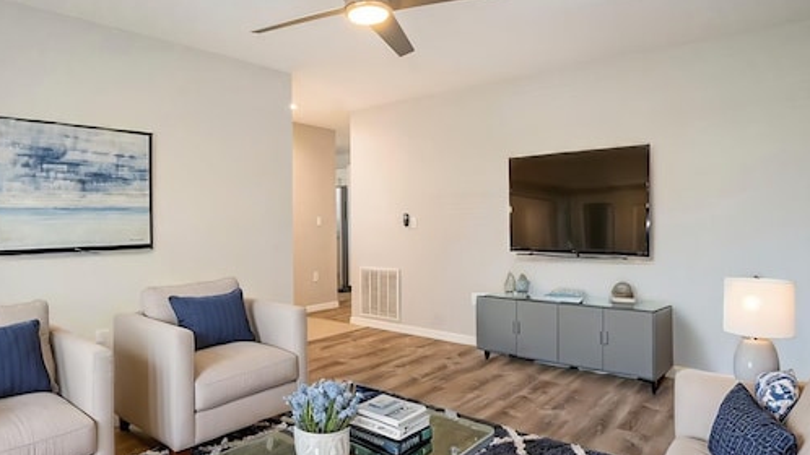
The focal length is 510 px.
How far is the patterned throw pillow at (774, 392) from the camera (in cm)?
178.9
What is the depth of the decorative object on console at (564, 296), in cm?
433.6
